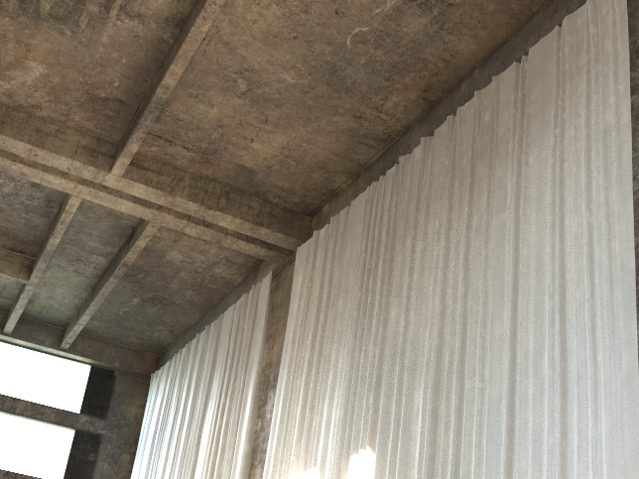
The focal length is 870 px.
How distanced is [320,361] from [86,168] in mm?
4949

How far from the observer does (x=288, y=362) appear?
13913 mm

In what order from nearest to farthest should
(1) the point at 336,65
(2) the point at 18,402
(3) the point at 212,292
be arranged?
1. (1) the point at 336,65
2. (3) the point at 212,292
3. (2) the point at 18,402

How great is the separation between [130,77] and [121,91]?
402 mm

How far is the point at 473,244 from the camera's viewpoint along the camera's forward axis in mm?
9903

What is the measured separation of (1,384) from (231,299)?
34.2m

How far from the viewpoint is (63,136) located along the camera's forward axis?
14.0m

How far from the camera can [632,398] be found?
6982 millimetres

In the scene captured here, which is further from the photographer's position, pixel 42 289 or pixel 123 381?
pixel 123 381

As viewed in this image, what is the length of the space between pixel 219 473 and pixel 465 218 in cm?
751

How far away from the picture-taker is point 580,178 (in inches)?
337

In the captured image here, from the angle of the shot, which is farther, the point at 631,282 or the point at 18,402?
the point at 18,402

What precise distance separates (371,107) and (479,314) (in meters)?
4.41

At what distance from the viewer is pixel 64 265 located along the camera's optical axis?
61.5 feet

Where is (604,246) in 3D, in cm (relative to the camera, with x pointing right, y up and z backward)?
(255, -7, -788)

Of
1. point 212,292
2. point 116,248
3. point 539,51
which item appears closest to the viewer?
point 539,51

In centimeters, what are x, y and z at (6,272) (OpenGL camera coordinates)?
(-659, -69, -1824)

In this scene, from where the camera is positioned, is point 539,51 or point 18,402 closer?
point 539,51

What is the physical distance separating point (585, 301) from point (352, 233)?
575cm

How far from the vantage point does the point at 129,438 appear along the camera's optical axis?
72.6 feet

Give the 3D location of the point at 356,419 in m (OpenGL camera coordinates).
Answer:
(0.48, -2.32, -11.12)

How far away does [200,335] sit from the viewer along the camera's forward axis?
1933cm

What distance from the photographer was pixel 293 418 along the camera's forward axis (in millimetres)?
13060
